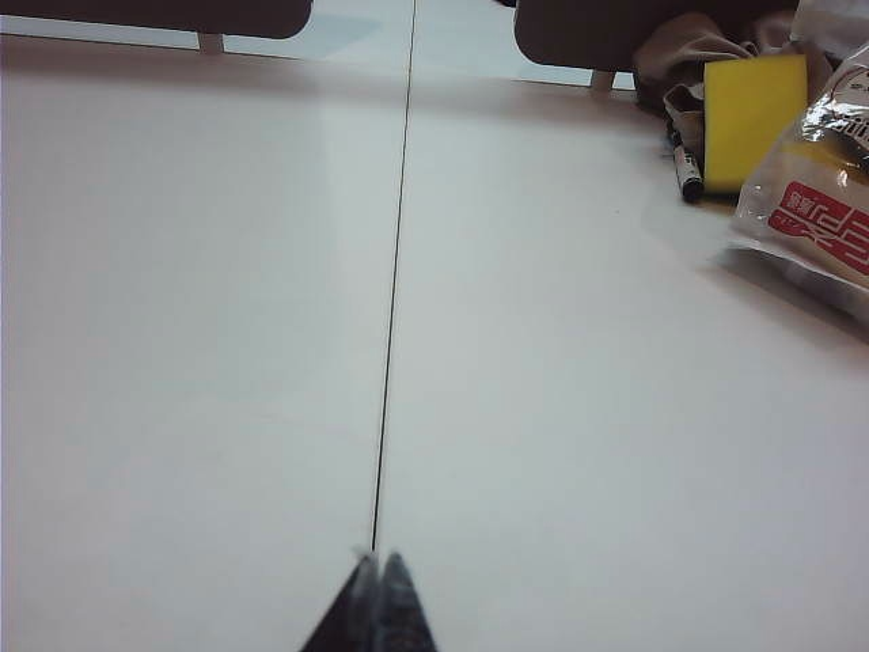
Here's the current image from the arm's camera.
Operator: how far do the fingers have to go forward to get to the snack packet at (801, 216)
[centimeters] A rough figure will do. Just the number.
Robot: 28
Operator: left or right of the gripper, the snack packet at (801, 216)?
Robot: right
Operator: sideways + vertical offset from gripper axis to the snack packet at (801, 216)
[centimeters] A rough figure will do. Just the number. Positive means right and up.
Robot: (21, -5)
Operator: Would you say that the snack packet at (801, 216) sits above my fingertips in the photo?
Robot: yes
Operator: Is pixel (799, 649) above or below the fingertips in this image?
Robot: below
